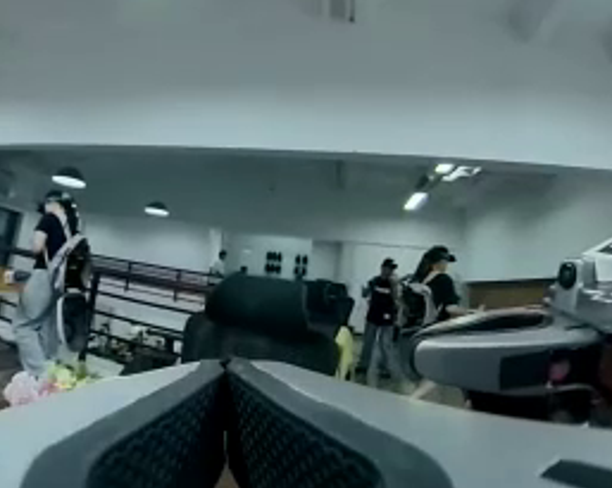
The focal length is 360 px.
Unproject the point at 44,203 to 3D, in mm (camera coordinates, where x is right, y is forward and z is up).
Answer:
(-1947, 2229, 252)

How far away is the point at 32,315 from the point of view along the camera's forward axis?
6.945ft

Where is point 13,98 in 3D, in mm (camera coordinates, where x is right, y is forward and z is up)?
(-3179, 2887, 1546)

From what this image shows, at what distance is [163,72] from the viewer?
2.789 m

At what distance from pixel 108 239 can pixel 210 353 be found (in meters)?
4.111

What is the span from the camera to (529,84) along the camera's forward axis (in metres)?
2.595

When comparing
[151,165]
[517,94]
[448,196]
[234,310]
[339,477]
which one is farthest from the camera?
[448,196]

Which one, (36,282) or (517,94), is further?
(517,94)

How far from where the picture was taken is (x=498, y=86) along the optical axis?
8.605ft

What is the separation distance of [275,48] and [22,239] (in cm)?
415.7

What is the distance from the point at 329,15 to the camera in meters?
2.737

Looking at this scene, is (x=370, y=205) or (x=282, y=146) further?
(x=370, y=205)

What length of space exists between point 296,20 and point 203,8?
0.906 m

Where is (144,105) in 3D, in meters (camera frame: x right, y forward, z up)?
(-1.401, 2.789, 1.214)

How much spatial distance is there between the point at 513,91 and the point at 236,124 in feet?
7.259

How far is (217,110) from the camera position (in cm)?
275.2

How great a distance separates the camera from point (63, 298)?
84.94 inches

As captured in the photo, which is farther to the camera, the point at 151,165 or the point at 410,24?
the point at 151,165

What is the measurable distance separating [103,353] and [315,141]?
270.0 centimetres

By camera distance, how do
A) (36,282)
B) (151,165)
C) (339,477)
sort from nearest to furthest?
(339,477)
(36,282)
(151,165)

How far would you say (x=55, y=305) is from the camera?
7.161 feet

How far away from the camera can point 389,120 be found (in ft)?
8.780

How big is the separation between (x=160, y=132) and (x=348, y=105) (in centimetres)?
157.8
